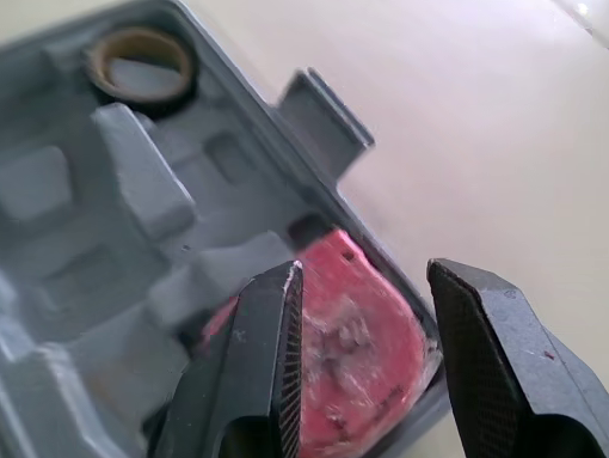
i need the depth for the point at <200, 300>
A rough figure will do. -> 15 centimeters
Estimate, in the real 3D scene, the distance from the point at <515, 340> to the point at <198, 212>. A rough figure will do. -> 13 centimeters
What's the range from the camera to the point at <419, 414>? A rough figure will do. -> 13 centimeters
Estimate depth: the point at <198, 212>. A rough figure will do. -> 17 centimeters
distance the point at <419, 414> and the point at <200, 300>
A rough figure will do. -> 8 centimeters
Which has the larger distance to the camera, the point at <258, 313> or the point at <398, 339>? -> the point at <398, 339>
Distance of the point at <105, 288> from the lens? A rough figure will do. -> 16 centimeters
